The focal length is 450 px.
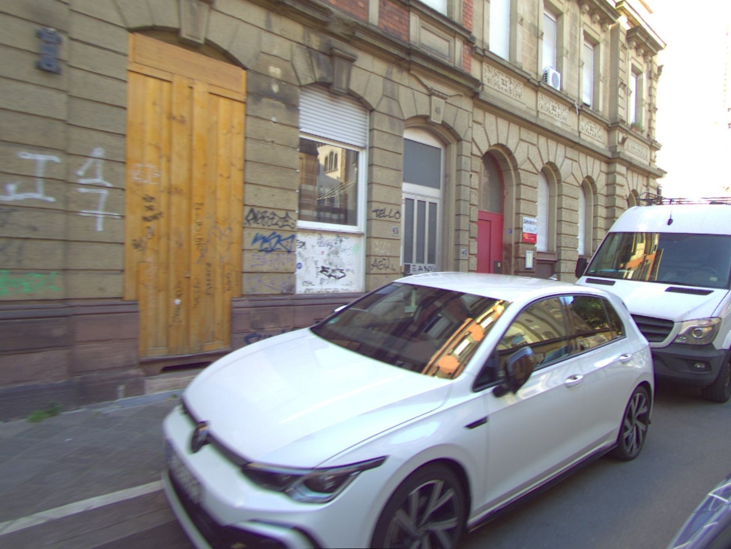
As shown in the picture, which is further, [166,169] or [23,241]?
[166,169]

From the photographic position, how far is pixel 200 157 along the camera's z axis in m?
5.18

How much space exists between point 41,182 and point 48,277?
0.83 m

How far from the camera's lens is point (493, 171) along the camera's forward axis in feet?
33.7

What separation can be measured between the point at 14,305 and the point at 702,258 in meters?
8.84

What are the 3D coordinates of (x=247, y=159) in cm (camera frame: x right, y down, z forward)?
(-145, -135, 553)

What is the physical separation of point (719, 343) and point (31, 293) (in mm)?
7284

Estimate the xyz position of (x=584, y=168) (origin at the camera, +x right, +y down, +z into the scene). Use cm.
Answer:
(569, -264, 1185)

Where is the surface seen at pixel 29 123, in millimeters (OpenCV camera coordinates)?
(-3025, -1305, 4020)

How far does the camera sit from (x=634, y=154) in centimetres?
1334

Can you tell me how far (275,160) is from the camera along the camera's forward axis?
580cm

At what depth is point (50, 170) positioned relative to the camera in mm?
4129

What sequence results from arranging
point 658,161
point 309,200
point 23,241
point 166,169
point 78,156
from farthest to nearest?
1. point 658,161
2. point 309,200
3. point 166,169
4. point 78,156
5. point 23,241

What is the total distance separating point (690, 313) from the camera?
5.41 metres

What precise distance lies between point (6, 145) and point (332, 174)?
416cm

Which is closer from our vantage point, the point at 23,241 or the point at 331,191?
the point at 23,241

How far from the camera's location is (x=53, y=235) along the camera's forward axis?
13.7 feet

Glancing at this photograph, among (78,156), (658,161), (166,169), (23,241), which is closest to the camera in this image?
(23,241)

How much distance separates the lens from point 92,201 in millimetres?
4480

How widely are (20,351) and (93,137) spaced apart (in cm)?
205

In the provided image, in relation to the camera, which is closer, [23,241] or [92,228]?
[23,241]

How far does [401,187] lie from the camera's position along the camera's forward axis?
7.32 m

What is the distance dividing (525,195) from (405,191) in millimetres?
3505
